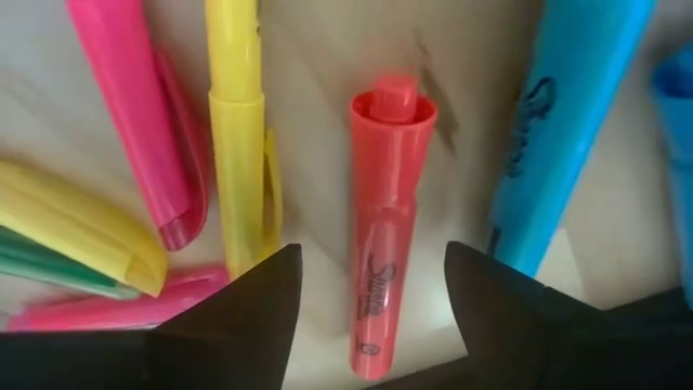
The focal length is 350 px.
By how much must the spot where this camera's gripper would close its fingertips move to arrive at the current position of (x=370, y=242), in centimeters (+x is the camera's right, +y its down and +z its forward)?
(-0.3, -0.6, -1.5)

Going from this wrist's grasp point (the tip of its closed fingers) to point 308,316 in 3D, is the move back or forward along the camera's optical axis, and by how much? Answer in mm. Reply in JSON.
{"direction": "forward", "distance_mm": 34}

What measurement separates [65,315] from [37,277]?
0.083ft

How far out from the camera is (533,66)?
0.243 feet

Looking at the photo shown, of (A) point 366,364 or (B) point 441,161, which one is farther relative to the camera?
(A) point 366,364

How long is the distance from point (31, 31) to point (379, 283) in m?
0.099

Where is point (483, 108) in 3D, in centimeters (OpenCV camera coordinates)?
(3.5, -2.2, 8.8)

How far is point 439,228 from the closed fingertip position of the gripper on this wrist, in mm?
23

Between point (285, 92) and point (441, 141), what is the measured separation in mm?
42

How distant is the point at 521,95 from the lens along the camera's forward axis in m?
0.080

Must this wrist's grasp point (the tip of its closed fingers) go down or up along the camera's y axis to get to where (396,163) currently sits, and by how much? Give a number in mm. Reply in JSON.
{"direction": "up", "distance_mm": 26}

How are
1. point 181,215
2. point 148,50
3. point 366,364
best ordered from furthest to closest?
point 366,364
point 181,215
point 148,50

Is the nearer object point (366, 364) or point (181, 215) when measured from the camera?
point (181, 215)

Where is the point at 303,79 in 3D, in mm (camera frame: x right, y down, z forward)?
(-9, -27, 79)

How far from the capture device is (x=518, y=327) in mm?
71

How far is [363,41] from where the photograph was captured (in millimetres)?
75

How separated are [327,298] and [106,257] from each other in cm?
7.5

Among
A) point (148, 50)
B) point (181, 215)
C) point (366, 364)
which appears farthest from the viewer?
point (366, 364)

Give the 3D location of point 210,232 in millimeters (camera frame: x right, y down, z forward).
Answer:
(-40, 11, 105)

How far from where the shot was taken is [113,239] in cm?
9.8

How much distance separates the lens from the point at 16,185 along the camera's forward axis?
3.38 inches

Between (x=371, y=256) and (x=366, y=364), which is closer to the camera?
(x=371, y=256)

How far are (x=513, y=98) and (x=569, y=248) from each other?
70mm

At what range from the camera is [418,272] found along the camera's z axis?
12.9 cm

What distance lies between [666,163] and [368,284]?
95mm

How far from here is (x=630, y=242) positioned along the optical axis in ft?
0.411

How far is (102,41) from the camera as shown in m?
0.063
